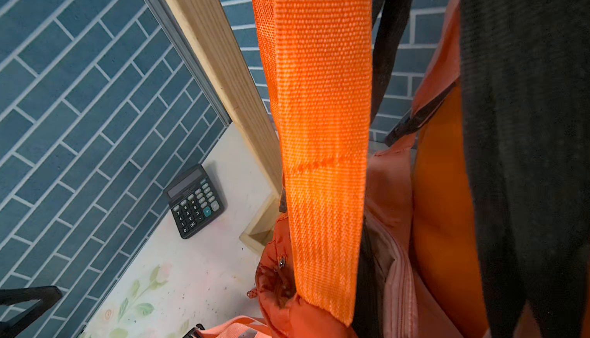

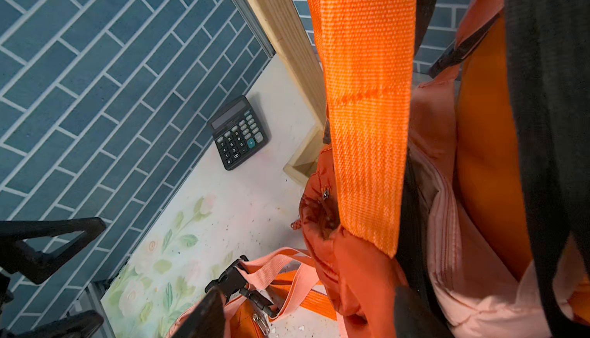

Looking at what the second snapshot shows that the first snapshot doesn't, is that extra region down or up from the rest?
down

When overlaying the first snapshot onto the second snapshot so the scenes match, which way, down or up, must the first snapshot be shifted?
up

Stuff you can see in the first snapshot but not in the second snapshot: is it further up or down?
up

